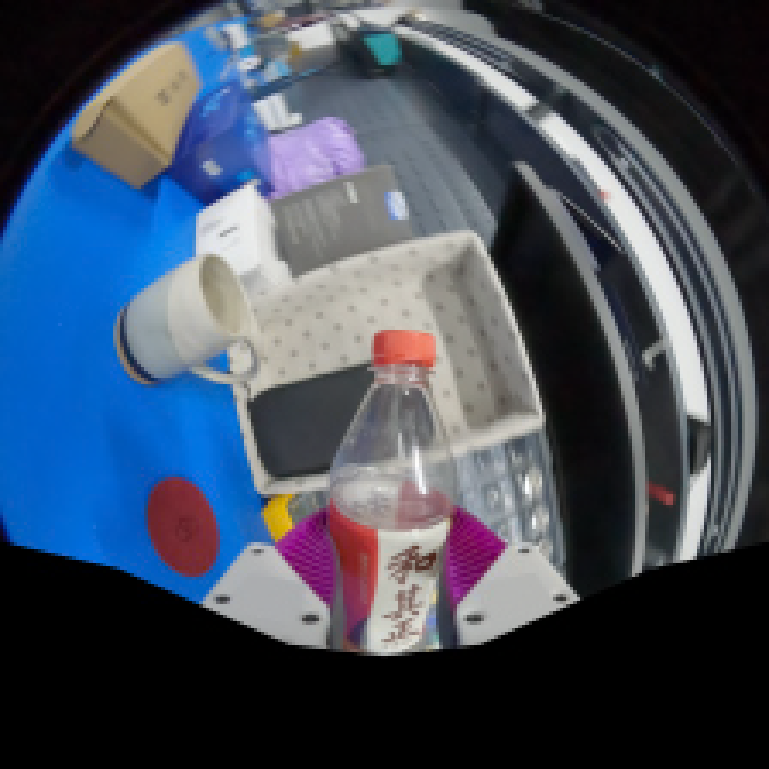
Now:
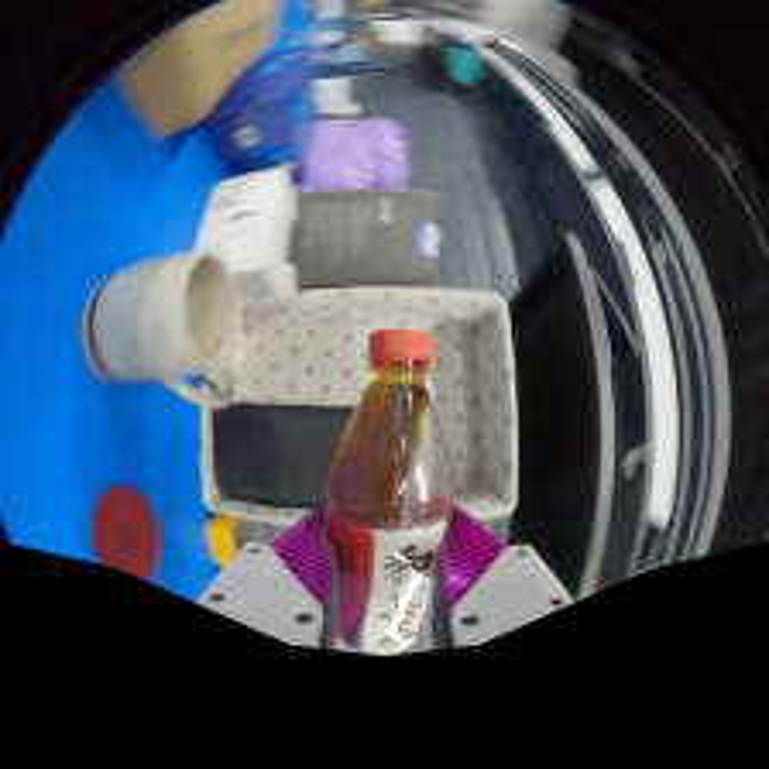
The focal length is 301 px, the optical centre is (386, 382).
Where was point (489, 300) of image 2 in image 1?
[462, 238]
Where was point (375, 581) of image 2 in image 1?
moved
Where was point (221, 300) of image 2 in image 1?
[230, 291]
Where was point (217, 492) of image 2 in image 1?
[267, 476]
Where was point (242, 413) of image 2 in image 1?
[274, 397]
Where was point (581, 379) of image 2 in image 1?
[570, 283]
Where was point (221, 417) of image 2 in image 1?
[256, 406]
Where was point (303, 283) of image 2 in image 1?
[298, 271]
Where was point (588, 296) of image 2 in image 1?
[554, 213]
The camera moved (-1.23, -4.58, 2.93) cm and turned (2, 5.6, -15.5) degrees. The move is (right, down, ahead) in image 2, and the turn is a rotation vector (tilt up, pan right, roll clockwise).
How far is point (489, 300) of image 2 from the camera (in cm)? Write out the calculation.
Same point in image 1: (462, 238)
Lens distortion: too large to triangulate
Estimated depth ≈ 31.7 cm
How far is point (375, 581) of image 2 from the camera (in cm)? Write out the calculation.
Same point in image 1: it moved, so can't triangulate
Estimated depth ≈ 10.1 cm
